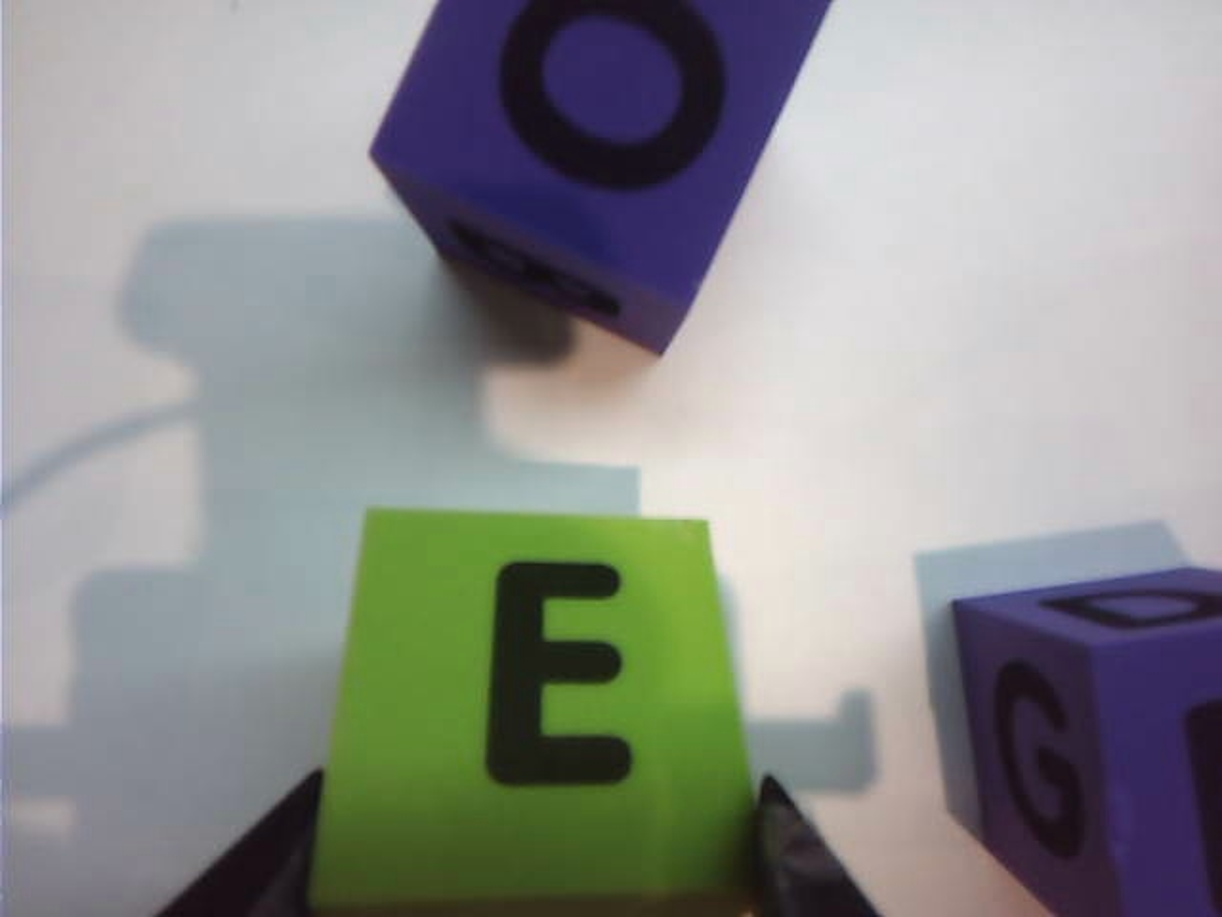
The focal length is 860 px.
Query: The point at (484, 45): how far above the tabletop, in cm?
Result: 5.2cm
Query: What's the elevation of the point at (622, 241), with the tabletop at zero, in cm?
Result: 5.2cm
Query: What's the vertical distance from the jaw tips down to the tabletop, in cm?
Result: 7.8cm
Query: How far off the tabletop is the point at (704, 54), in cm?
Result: 5.2cm
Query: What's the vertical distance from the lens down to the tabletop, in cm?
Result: 17.4cm
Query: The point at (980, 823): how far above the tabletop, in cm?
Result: 0.0cm
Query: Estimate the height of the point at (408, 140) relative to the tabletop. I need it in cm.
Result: 5.2cm
